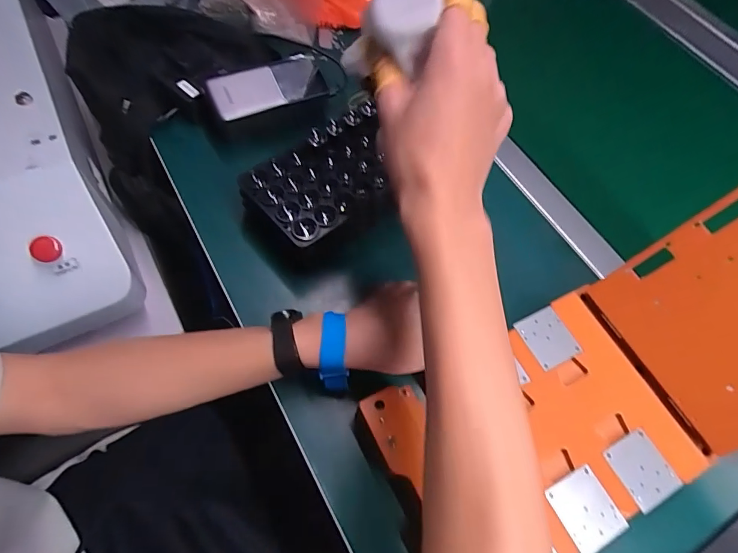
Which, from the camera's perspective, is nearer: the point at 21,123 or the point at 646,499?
the point at 646,499

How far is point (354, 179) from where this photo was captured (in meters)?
0.417

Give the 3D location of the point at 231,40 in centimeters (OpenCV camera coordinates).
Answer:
(-16.9, -29.1, 53.3)

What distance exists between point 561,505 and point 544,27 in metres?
0.865

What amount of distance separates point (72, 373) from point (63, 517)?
171mm

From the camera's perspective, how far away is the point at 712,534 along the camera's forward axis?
1.142 feet

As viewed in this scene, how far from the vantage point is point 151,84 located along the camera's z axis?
0.470m

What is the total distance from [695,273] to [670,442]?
137 mm

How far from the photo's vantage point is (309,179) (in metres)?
0.412

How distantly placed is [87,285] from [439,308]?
453mm

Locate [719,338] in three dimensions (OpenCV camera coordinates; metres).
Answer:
(0.274, 0.049, 0.338)

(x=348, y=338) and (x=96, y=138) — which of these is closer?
(x=348, y=338)

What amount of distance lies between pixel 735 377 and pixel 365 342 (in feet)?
0.936

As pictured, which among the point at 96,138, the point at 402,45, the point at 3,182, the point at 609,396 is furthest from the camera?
the point at 96,138

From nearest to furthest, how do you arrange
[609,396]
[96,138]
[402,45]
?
[402,45] < [609,396] < [96,138]

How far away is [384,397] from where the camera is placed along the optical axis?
13.61 inches

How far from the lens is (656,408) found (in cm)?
36.0

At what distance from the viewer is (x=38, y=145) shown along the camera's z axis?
48.0 centimetres

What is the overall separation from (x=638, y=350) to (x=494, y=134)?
24.4 centimetres

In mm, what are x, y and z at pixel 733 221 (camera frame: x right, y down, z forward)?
(278, -42, 330)

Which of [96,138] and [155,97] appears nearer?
[155,97]

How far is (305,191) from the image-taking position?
40.9 cm

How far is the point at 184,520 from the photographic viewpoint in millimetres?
462
